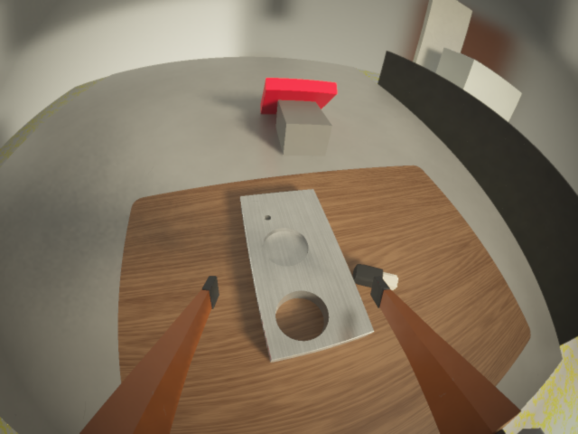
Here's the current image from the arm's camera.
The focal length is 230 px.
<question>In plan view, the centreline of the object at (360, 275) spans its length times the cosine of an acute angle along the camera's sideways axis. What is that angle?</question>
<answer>16°.</answer>
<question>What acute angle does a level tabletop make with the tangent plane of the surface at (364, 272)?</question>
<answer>4°.</answer>
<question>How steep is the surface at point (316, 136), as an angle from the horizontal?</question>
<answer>90°.</answer>
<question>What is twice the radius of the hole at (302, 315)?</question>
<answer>4cm.</answer>
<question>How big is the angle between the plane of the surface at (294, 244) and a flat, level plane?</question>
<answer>0°.</answer>
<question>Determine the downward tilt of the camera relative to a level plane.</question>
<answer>49°.</answer>
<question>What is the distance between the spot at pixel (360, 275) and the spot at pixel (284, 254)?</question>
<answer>6cm.</answer>
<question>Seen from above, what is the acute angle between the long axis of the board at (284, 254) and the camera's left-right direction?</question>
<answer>76°.</answer>
